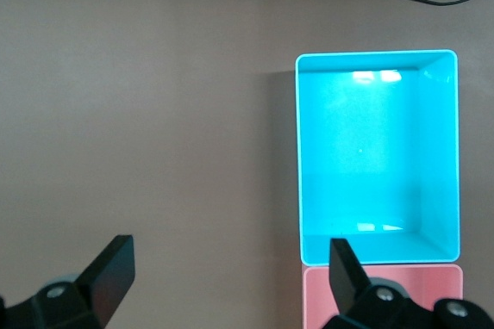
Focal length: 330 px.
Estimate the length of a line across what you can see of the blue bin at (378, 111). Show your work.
Real span ~ 24.9 cm
Opposite edges: (298, 160), (458, 155)
Apparent span = sqrt((458 - 298)**2 + (160 - 155)**2) = 160 px
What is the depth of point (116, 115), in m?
0.600
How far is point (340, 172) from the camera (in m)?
0.598
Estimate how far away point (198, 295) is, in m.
0.607
